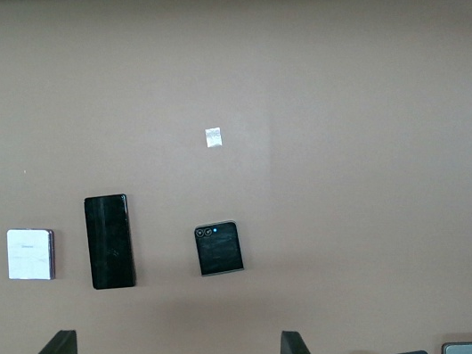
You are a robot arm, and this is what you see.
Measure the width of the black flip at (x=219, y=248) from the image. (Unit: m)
Just about 0.070m.
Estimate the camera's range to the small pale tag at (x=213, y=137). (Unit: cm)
Maybe 56.6cm.
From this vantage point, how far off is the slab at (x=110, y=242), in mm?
About 583mm.
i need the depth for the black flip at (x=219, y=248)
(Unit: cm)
Maybe 57.8cm.
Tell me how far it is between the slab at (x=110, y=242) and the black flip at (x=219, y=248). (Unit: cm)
It comes to 18.3cm.
